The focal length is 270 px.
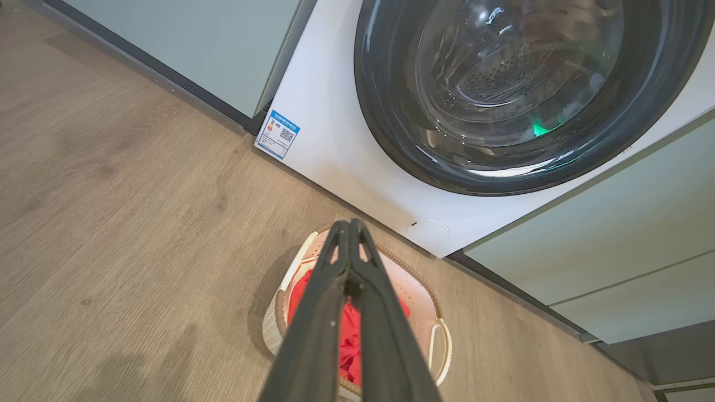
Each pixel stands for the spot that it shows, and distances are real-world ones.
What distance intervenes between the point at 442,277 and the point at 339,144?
0.506 meters

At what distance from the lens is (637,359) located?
3.640 feet

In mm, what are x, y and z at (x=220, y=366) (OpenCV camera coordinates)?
(-206, 264, 408)

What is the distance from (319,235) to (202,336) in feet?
0.774

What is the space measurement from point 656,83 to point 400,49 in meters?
0.375

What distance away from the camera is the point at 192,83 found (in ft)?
1.936

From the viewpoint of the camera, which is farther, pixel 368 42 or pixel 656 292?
pixel 656 292

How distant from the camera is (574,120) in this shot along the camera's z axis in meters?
0.453

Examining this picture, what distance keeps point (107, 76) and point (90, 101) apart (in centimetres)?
9.1

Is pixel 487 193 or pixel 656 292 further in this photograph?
pixel 656 292

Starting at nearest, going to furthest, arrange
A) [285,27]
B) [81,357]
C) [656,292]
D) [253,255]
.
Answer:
[81,357]
[285,27]
[253,255]
[656,292]

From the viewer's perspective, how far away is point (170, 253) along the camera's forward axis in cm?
45.8

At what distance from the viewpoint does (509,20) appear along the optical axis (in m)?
0.397

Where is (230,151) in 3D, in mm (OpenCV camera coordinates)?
(-297, -99, 648)

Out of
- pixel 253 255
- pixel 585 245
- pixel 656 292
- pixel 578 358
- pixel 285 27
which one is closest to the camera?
pixel 285 27

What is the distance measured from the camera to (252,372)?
426 millimetres

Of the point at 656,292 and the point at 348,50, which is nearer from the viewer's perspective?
the point at 348,50

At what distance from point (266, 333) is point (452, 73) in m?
0.521

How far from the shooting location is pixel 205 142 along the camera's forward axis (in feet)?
2.047

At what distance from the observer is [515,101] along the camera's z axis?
477 millimetres

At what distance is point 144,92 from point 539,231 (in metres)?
1.001

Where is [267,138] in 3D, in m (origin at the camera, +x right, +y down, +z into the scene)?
(-0.204, -0.126, 0.631)

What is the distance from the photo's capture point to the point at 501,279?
2.779 ft
